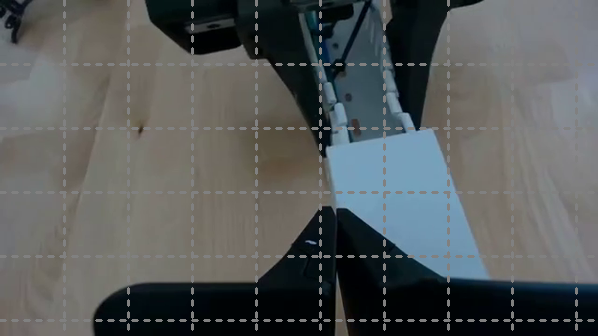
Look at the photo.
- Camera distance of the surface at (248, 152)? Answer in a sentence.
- The estimated depth of the surface at (248, 152) from the camera is 8.1 inches.
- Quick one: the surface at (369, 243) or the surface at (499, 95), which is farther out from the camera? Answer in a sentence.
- Of the pair the surface at (499, 95) and the surface at (369, 243), the one farther out is the surface at (499, 95).
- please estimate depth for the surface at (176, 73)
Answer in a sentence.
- The distance from the camera to the surface at (176, 73) is 9.7 inches.
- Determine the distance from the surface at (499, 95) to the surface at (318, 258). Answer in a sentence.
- Taking depth into account, the surface at (499, 95) and the surface at (318, 258) are 7.5 inches apart.
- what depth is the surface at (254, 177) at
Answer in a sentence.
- The surface at (254, 177) appears at a camera distance of 7.8 inches.
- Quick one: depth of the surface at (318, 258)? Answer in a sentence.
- The surface at (318, 258) lies at roughly 2.7 inches from the camera.
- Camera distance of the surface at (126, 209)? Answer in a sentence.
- Relative to the camera, the surface at (126, 209) sits at a depth of 7.9 inches.
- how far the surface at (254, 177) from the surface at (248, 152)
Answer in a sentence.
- The 3D distance between the surface at (254, 177) and the surface at (248, 152) comes to 0.8 inches.
